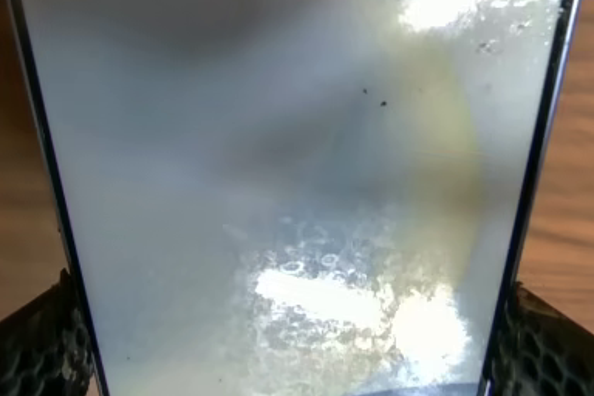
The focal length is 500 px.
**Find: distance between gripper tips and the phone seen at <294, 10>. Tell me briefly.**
From the end effector fingertips to the phone seen at <294, 10> it is 5.8 cm.

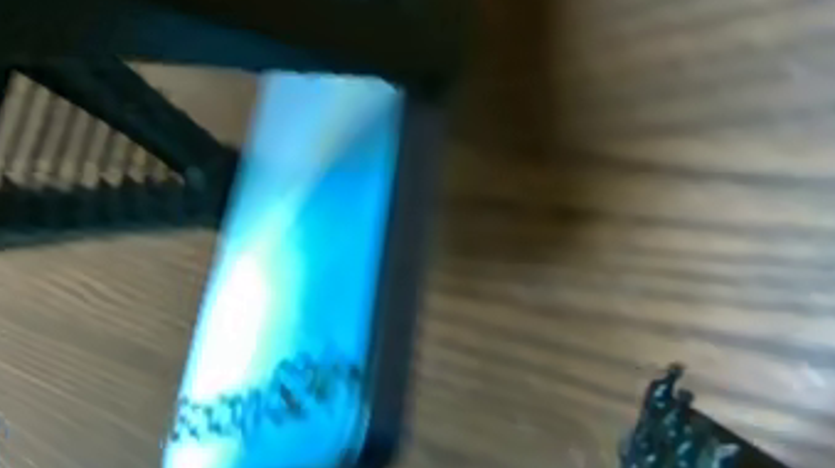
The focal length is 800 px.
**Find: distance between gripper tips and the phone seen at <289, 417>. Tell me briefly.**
From the end effector fingertips to the phone seen at <289, 417> it is 2.7 cm.

